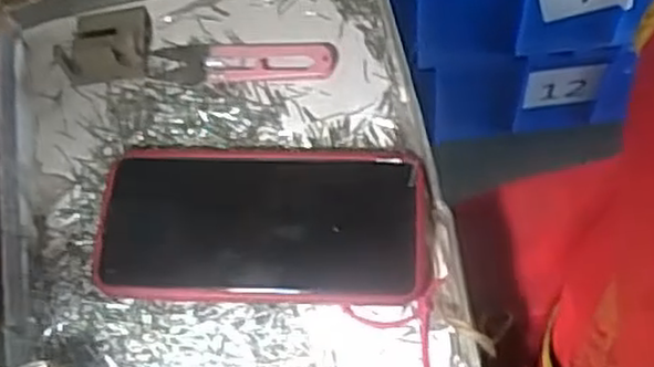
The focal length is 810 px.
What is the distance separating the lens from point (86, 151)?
44.6cm

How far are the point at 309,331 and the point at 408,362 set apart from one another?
5.0 centimetres

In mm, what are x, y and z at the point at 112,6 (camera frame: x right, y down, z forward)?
(-121, -101, 466)

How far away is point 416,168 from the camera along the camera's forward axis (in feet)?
1.32

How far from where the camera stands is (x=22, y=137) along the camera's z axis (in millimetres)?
438

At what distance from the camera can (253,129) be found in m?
0.44

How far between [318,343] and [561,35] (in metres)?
0.62

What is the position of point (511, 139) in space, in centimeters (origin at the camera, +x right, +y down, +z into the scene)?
(26.3, -6.2, 114.1)

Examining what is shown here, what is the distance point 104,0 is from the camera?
0.46m

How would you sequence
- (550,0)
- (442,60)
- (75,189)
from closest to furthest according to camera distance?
(75,189)
(550,0)
(442,60)

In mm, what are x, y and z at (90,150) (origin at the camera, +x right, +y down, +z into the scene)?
(-128, -18, 446)

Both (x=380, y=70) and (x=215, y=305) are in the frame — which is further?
(x=380, y=70)

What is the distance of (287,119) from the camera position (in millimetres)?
439

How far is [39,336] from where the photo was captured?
0.39m

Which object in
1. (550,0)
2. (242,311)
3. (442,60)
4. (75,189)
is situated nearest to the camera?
(242,311)

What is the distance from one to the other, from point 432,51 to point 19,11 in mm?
550

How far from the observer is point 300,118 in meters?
0.44

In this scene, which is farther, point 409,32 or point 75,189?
point 409,32

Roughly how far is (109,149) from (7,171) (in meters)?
0.05

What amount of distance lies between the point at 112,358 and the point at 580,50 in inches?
27.68

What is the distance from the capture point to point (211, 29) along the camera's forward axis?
46.8cm

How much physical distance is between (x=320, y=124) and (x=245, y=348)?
12.6 centimetres
